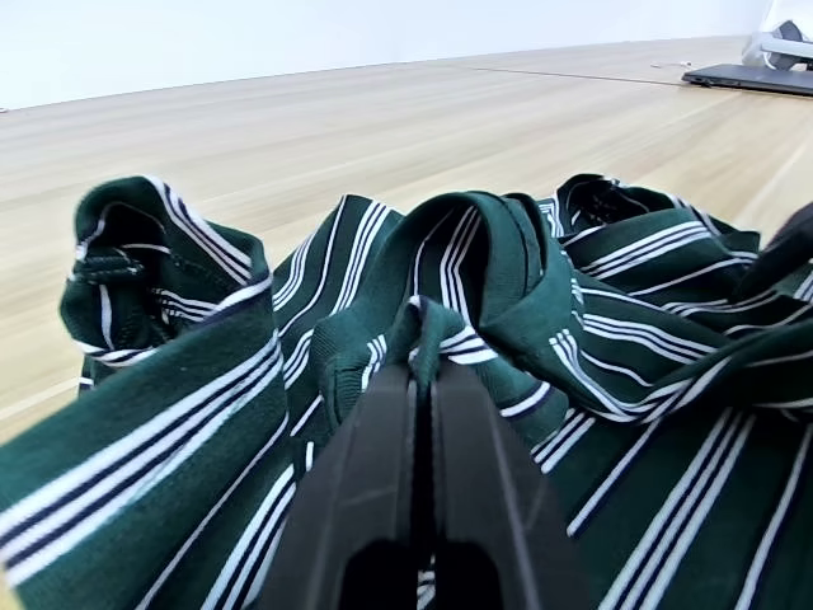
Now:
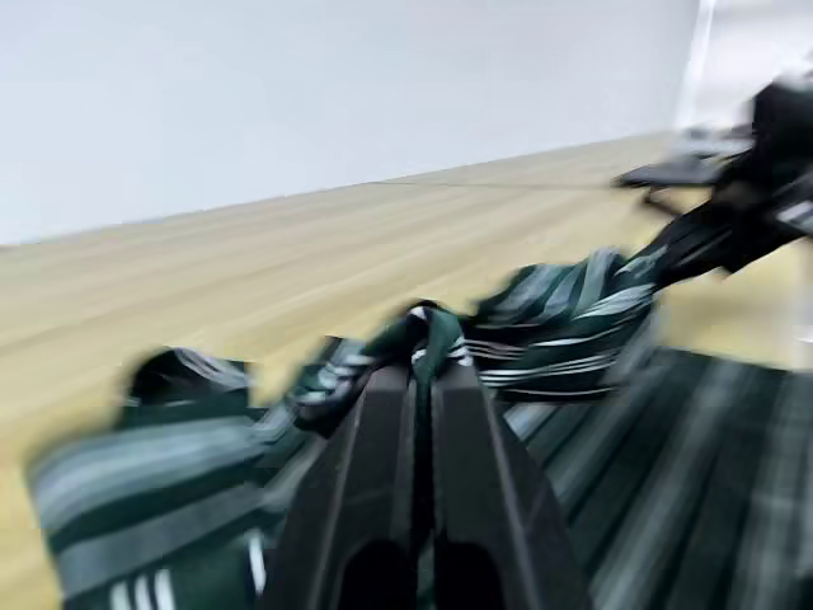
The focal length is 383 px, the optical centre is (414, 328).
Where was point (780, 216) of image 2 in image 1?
out of view
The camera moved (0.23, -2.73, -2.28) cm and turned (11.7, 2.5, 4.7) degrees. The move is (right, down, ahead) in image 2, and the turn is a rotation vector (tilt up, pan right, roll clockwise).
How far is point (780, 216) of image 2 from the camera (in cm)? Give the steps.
Same point in image 1: out of view, so can't triangulate
Depth by eye ~ 22.4 cm
